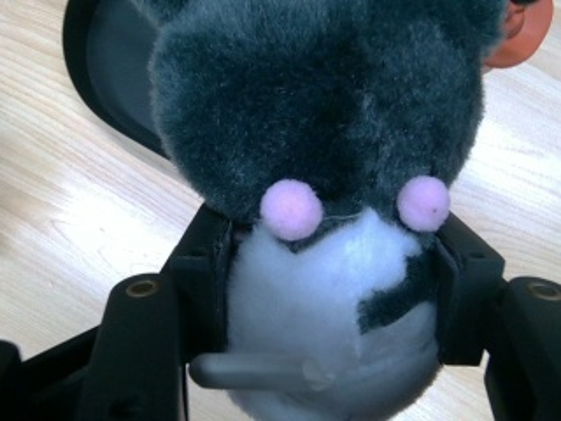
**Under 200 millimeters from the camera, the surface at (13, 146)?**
Nope

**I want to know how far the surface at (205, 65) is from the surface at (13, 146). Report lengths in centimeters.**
32.4 centimeters

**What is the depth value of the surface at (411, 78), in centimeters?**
Close to 6.2 centimeters.

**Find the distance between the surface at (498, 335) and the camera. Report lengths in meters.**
0.069 meters or so.

